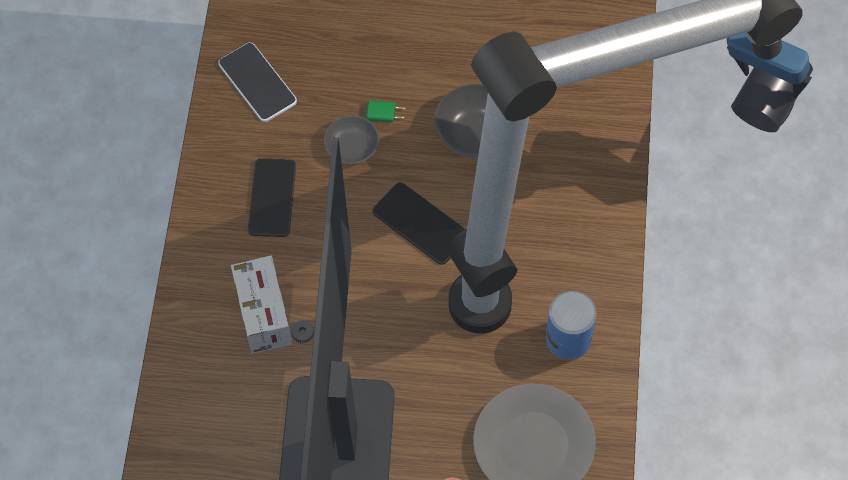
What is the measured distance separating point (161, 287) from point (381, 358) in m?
0.385

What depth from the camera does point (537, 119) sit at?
9.836 ft

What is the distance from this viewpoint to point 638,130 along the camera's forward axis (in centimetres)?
298.6

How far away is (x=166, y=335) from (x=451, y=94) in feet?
2.076

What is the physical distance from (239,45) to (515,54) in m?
0.972

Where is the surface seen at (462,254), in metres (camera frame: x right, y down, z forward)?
(0.059, 0.022, 2.666)

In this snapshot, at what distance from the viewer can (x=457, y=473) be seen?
2717mm

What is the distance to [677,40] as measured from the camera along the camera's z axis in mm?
2350

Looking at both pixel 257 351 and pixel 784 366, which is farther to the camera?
pixel 784 366

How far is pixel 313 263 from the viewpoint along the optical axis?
2882 millimetres

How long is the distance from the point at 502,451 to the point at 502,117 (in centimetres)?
66.6

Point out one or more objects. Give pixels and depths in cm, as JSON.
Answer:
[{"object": "plate", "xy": [534, 435], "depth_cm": 273.9}, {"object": "phone", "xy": [257, 82], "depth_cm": 302.9}]

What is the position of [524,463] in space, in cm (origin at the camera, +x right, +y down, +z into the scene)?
(15.7, 34.9, 271.9)

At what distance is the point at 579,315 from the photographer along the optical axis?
106.84 inches

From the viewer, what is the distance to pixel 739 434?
11.886ft

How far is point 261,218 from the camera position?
9.550 feet

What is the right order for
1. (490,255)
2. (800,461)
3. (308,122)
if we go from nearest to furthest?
(490,255) → (308,122) → (800,461)

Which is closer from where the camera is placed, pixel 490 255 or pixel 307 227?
pixel 490 255
